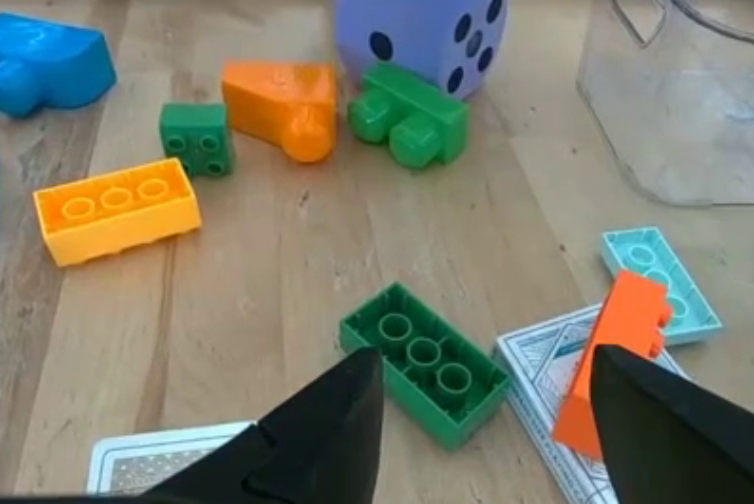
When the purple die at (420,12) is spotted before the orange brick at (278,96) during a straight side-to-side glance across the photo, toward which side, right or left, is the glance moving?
left
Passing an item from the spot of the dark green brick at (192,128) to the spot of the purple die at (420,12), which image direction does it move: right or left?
right
